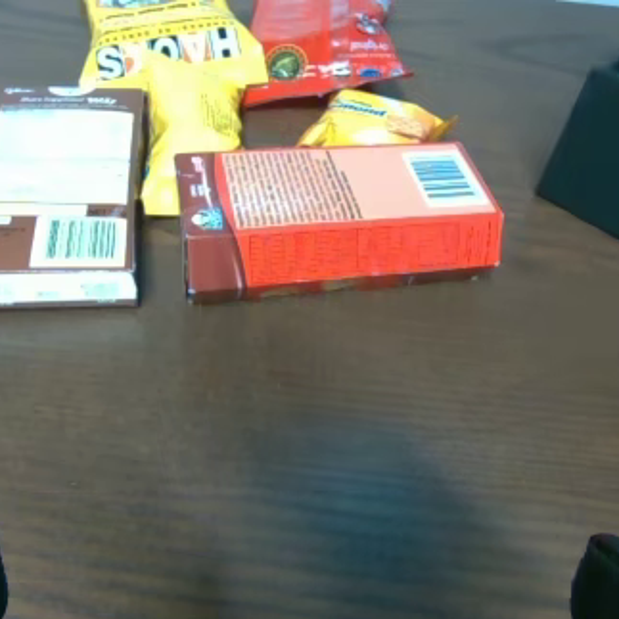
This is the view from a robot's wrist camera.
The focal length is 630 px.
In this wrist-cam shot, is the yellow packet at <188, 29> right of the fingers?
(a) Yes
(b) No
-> b
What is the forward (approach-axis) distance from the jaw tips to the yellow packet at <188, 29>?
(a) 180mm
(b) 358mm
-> b
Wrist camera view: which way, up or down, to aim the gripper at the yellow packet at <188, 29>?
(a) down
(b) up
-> b
